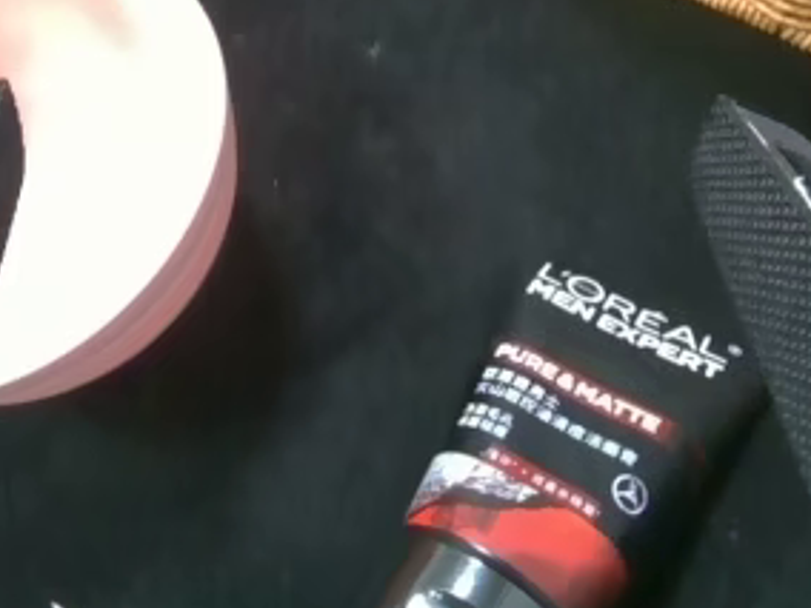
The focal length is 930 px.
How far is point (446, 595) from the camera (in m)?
0.208
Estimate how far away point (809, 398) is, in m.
0.096
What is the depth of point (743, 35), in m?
0.303
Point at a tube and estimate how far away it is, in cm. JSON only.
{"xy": [615, 392], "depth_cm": 24.1}
